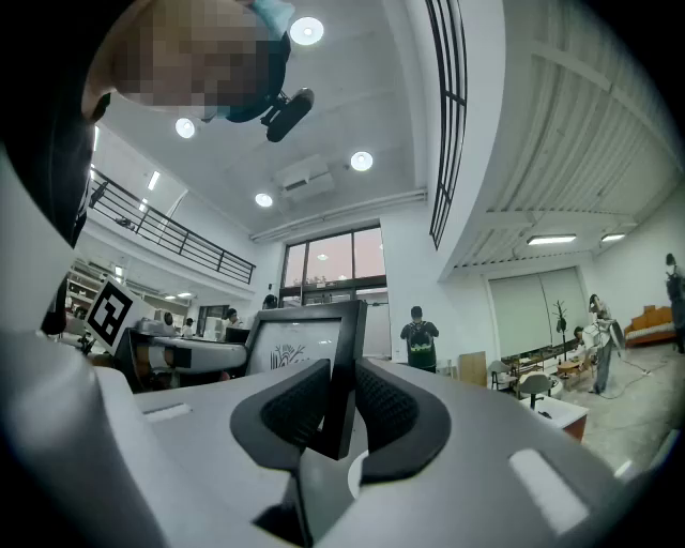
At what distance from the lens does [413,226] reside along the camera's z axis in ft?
13.496

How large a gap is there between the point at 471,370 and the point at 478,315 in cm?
119.4

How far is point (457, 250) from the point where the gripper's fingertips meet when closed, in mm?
2705

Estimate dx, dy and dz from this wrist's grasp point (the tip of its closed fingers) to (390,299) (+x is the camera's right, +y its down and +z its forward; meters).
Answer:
(1.081, 0.470, 3.606)

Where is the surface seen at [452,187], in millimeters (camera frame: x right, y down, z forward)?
(1698, -1410, 2085)

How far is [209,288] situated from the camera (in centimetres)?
429.1

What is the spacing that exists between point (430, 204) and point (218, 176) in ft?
20.640

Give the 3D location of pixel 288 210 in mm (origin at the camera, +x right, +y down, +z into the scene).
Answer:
(-2048, -2436, 5474)

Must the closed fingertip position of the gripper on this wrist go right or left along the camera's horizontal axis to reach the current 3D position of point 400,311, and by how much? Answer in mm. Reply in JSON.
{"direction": "right", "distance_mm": 1285}

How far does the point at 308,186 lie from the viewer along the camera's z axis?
408.7 centimetres

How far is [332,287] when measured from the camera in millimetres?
4595

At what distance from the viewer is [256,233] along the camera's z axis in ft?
18.199

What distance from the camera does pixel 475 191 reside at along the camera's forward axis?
1.193 meters

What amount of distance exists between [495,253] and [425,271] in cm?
159.1

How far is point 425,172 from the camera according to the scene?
11.160ft

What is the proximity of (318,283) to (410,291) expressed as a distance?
2.619 meters

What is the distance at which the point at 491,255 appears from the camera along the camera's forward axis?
267.6 centimetres

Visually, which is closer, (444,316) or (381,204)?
(444,316)

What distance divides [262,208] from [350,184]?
10.523ft

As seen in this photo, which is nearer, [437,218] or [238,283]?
[437,218]

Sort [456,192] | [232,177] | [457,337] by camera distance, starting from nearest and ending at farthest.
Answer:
[456,192], [457,337], [232,177]

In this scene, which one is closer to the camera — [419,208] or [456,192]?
[456,192]

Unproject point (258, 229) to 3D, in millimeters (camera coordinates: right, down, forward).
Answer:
(-3292, -1816, 5624)

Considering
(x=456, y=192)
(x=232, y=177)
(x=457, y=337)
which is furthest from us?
(x=232, y=177)

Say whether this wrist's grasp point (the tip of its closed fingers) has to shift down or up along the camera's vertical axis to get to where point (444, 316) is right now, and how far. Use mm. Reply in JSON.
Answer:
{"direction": "down", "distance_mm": 805}

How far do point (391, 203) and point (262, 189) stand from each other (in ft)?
13.287

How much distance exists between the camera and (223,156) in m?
3.247
